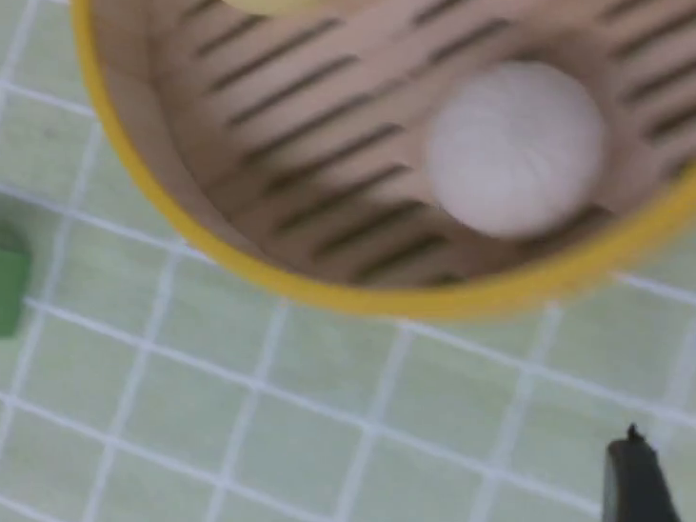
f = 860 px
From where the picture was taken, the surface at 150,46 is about 0.314 meters away.
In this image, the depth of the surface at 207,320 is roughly 0.342 meters.
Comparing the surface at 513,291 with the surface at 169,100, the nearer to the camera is the surface at 513,291.
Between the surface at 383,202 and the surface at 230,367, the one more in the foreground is the surface at 383,202.
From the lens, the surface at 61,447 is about 0.360 meters away.
